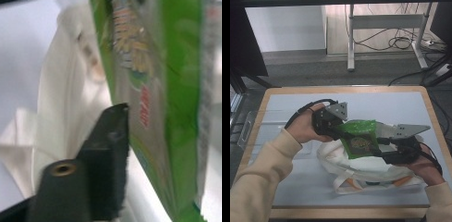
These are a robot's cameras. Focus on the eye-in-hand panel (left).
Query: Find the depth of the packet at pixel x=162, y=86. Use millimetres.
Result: Close to 89 mm.
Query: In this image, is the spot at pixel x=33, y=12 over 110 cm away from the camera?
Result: no
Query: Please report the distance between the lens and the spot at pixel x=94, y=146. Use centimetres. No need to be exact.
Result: 8 cm from the camera.
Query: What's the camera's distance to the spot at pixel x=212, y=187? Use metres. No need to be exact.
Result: It's about 0.22 m away.
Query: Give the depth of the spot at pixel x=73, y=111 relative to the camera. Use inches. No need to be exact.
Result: Around 9 in.
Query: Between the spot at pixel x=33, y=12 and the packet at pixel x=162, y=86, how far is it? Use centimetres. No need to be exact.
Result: I'd say 42 cm.
